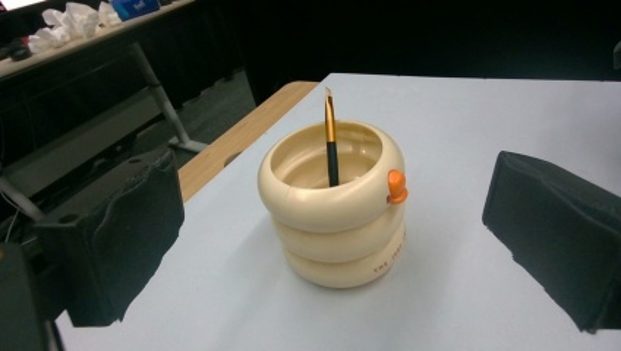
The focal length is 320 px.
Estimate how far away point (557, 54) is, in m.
0.772
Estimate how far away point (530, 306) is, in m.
0.210
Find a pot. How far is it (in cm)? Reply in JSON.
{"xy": [337, 220], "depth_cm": 19.3}
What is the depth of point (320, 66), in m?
1.325
